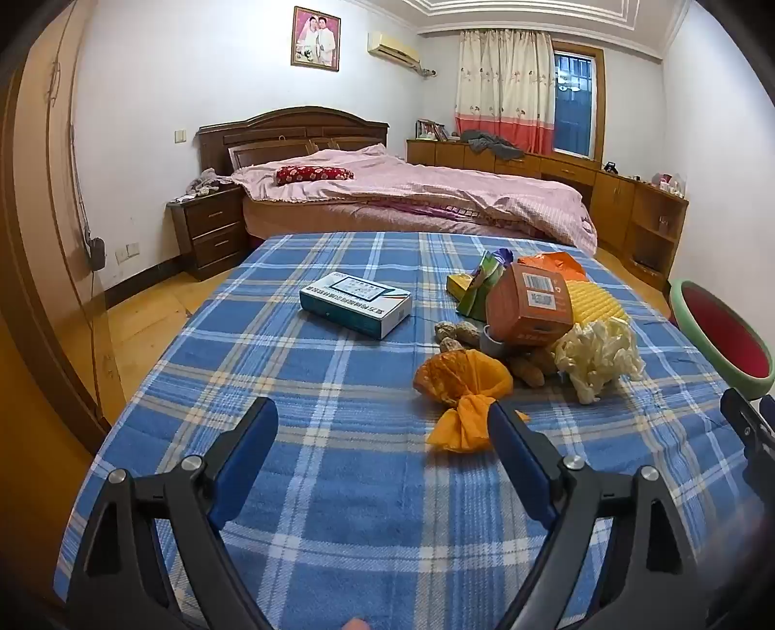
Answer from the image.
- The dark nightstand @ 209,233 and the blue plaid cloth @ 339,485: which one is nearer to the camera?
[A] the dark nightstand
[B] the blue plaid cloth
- [B] the blue plaid cloth
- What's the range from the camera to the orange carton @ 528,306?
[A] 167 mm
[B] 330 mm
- [A] 167 mm
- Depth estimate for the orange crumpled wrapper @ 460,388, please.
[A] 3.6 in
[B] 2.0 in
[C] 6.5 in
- [C] 6.5 in
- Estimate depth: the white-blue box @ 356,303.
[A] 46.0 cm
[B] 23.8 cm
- [B] 23.8 cm
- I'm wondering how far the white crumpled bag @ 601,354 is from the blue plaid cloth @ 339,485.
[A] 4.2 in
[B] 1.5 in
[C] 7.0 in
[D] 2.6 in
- [C] 7.0 in
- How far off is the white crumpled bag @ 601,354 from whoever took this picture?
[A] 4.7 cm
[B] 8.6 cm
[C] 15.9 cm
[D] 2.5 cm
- [C] 15.9 cm
